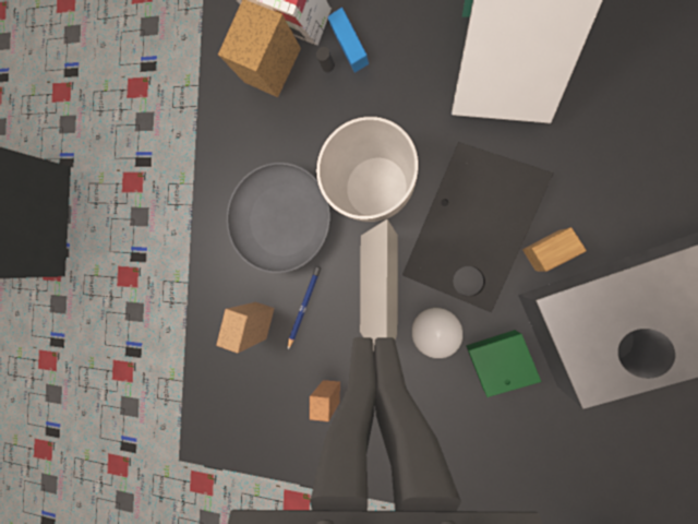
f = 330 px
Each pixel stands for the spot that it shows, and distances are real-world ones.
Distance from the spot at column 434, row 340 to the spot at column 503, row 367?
approximately 89 mm
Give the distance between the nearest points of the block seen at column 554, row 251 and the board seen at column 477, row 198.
approximately 6 mm
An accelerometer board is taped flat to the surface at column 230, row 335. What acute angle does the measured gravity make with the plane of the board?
approximately 90 deg
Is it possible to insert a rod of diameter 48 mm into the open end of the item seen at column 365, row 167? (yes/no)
yes
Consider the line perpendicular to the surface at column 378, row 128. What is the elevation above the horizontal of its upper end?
approximately 3 deg
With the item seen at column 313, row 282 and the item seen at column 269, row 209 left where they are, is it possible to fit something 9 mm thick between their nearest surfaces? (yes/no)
yes
